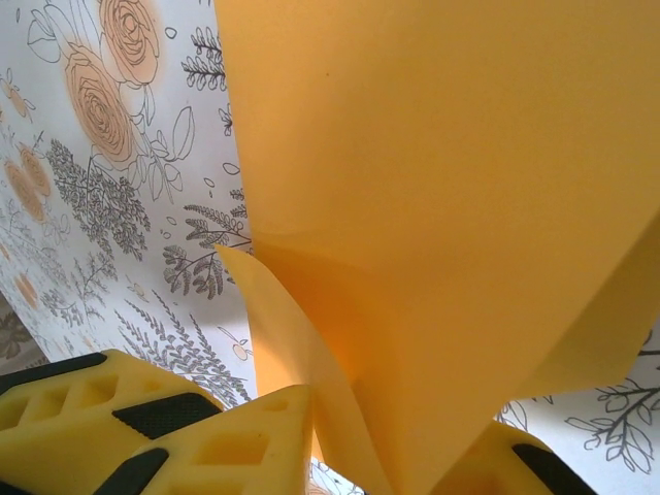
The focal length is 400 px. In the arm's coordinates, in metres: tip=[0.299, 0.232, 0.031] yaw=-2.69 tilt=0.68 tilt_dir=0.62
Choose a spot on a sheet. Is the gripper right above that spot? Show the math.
Sheet: pixel (299, 351)
Where the gripper would land: (338, 400)
Error right in the picture: about -0.017 m
Error up in the picture: about 0.002 m
Picture right, in the arm's axes = (cos(yaw), sin(yaw)) = (cos(-2.69), sin(-2.69)) = (-0.900, -0.436)
Picture up, in the arm's axes = (-sin(yaw), cos(yaw)) = (0.436, -0.900)
Move = error right * picture right + error up * picture up = -0.017 * (-0.900, -0.436) + 0.002 * (0.436, -0.900) = (0.016, 0.006) m
Target = tip + move = (0.299, 0.232) + (0.016, 0.006) = (0.315, 0.238) m
Distance to move = sqrt(0.016^2 + 0.006^2) = 0.017 m
Lined up (within 0.02 m)? 0.017 < 0.02, so yes
